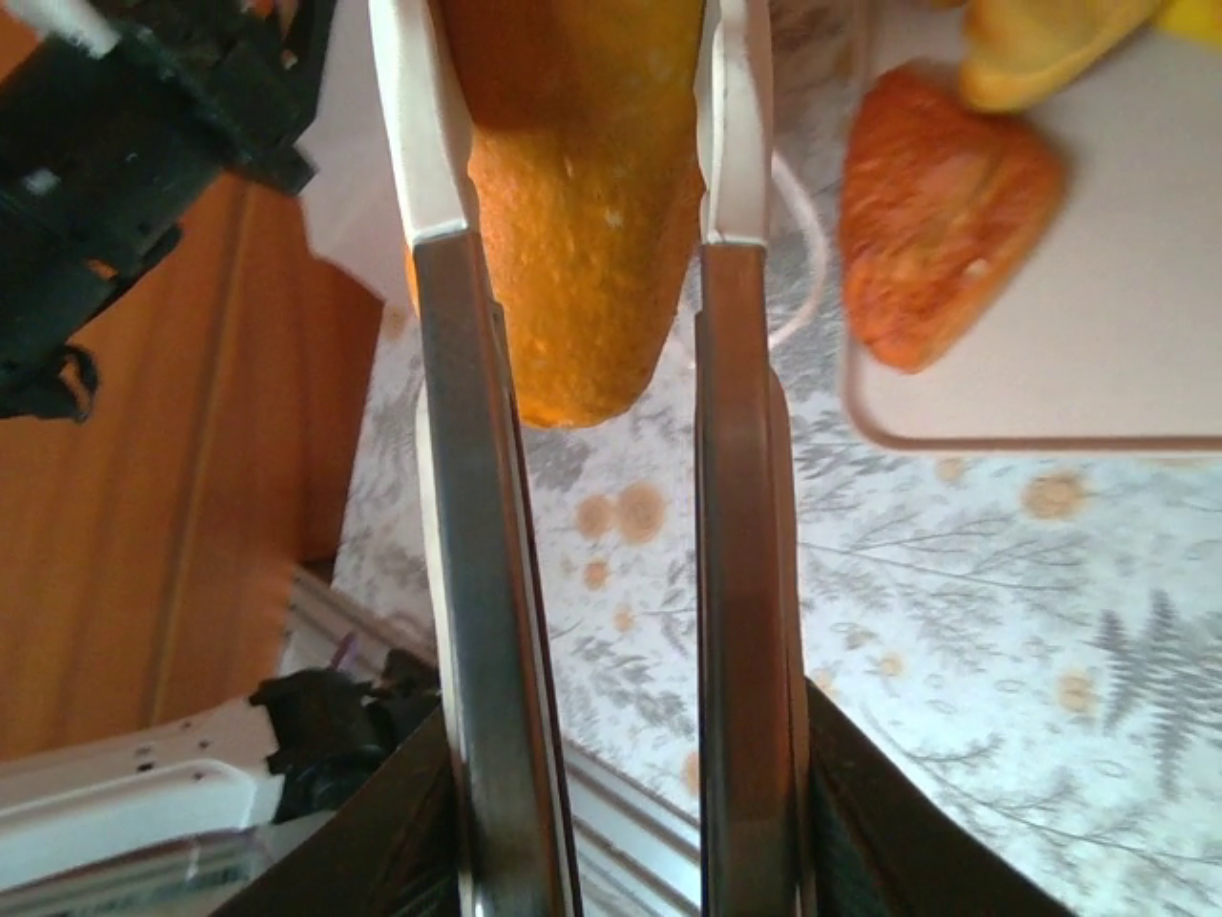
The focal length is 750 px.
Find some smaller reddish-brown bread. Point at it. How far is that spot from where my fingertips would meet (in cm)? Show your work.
Where the fingertips would meet: pixel (629, 714), depth: about 9.6 cm
Smaller reddish-brown bread: pixel (951, 191), depth: about 31.8 cm
Ahead = object depth - fingertip depth = 31.8 - 9.6 = 22.2 cm
Right of the fingertips: about 14.4 cm
Down from the fingertips: about -15.0 cm
Distance = sqrt(ahead^2 + right^2 + down^2) = sqrt(22.2^2 + 14.4^2 + (-15.0)^2) = 30.4 cm
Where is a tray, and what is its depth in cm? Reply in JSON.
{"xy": [1093, 358], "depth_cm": 30.6}
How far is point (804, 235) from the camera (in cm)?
41.0
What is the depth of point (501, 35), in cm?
10.2
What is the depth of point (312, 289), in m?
0.742
